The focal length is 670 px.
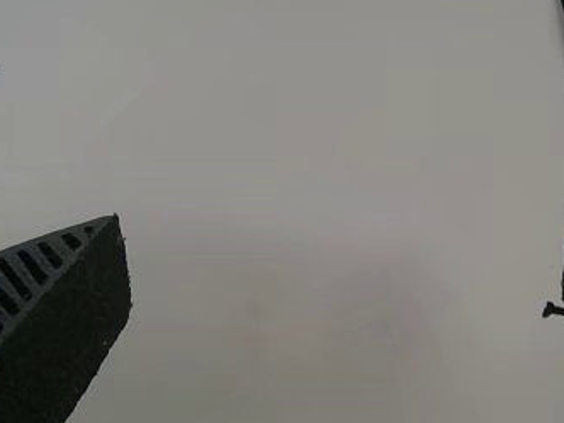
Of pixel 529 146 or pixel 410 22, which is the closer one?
pixel 529 146

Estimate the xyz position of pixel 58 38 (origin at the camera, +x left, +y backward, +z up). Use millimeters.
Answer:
(140, -454, 110)

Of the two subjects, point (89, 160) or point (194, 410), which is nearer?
point (194, 410)

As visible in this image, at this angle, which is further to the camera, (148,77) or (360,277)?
(148,77)

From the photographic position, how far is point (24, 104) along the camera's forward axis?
1.366ft

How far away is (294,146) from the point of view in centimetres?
37.2

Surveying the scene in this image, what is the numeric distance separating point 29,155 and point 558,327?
291 millimetres

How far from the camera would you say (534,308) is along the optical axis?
29.1cm

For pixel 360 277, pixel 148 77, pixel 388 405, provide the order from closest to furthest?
pixel 388 405 → pixel 360 277 → pixel 148 77

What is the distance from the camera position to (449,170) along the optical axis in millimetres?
349

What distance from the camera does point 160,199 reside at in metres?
0.359

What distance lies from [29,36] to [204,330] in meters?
0.256

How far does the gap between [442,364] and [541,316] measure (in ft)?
0.170

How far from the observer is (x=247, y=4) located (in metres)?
0.459

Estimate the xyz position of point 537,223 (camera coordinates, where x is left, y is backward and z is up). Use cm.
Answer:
(-12.8, -32.0, -0.6)

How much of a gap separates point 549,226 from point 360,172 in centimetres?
10.2

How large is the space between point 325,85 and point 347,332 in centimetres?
16.5

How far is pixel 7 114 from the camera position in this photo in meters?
0.412

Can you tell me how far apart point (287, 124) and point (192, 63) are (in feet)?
0.271

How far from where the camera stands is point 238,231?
34.0 cm

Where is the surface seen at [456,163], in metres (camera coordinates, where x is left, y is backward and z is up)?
(-0.094, -0.351, 0.026)

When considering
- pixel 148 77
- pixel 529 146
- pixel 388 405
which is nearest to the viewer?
pixel 388 405

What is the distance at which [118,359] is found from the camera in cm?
30.4
